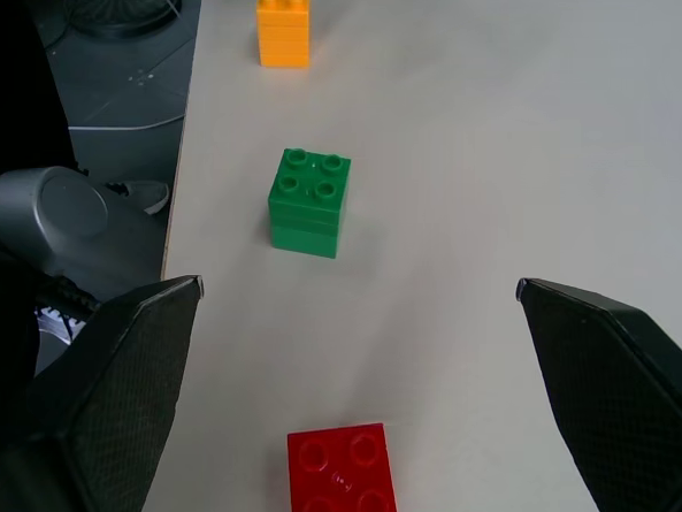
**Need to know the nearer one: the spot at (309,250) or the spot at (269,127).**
spot at (309,250)

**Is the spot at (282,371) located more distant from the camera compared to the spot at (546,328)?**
yep

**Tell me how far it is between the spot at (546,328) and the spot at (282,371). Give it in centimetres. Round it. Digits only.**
12

